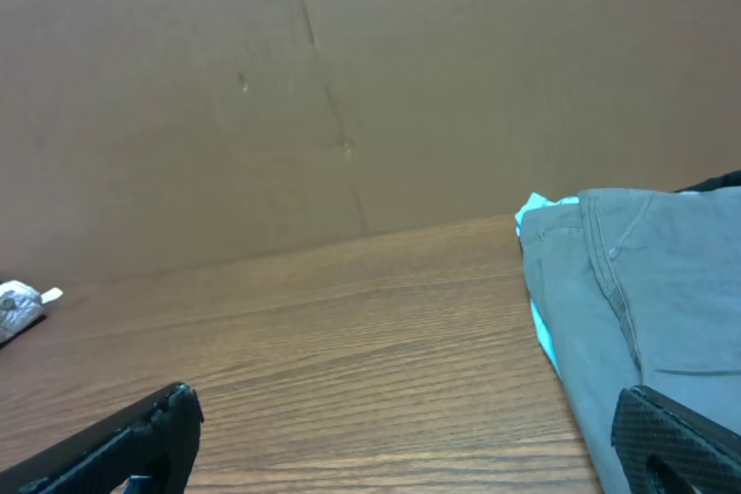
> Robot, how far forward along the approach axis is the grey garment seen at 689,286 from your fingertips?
Approximately 8.2 inches.
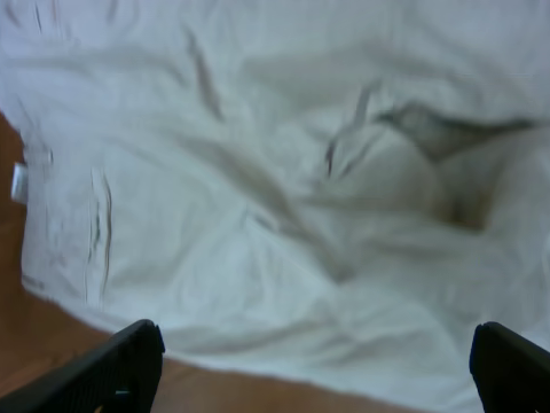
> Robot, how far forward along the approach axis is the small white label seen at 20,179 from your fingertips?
Approximately 11.6 inches.
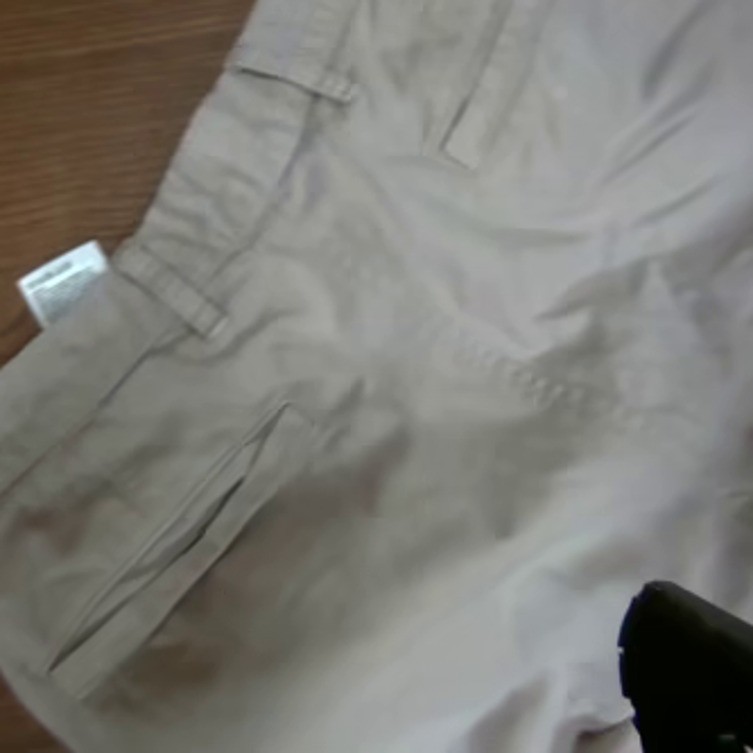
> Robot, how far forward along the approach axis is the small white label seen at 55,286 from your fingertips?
Approximately 8.7 inches.
